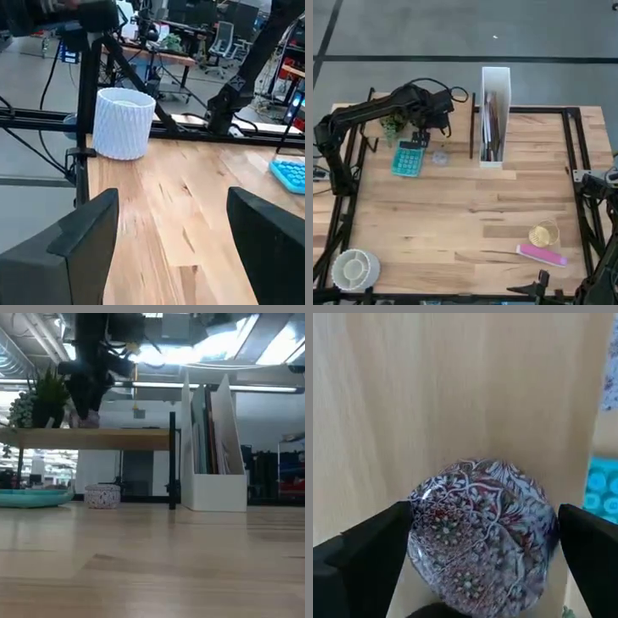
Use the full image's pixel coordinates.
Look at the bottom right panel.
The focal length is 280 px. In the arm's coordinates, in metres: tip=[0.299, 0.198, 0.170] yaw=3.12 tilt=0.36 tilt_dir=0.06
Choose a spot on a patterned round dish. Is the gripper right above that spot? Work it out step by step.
Patterned round dish: at (479, 534)
Spot straight below the gripper: (486, 516)
Error right in the image ≈ 0.001 m
Error up in the image ≈ 0.000 m
Image right, in the arm's axes = (cos(yaw), sin(yaw)) = (cos(3.12), sin(3.12)) = (-1.000, 0.022)
Image up, in the arm's axes = (-sin(yaw), cos(yaw)) = (-0.022, -1.000)
Move = error right × image right + error up × image up = 0.001 × (-1.000, 0.022) + 0.000 × (-0.022, -1.000) = (-0.001, 0.000) m
New position = tip + move = (0.299, 0.198) + (-0.001, 0.000) = (0.298, 0.198) m
Length of the move = √((-0.001)² + 0.000²) = 0.001 m
Lined up (within 0.02 m)? 0.001 < 0.02, so yes
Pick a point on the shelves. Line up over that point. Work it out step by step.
Shelves: at (416, 406)
Spot straight below the gripper: (486, 516)
Error right in the image ≈ -0.042 m
Error up in the image ≈ 0.038 m
Image right, in the arm's axes = (cos(yaw), sin(yaw)) = (cos(3.12), sin(3.12)) = (-1.000, 0.022)
Image up, in the arm's axes = (-sin(yaw), cos(yaw)) = (-0.022, -1.000)
Move = error right × image right + error up × image up = -0.042 × (-1.000, 0.022) + 0.038 × (-0.022, -1.000) = (0.041, -0.039) m
New position = tip + move = (0.299, 0.198) + (0.041, -0.039) = (0.340, 0.159) m
Length of the move = √(0.041² + (-0.039)²) = 0.057 m
Already lined up (within 0.02 m)? 0.057 ≥ 0.02, so no
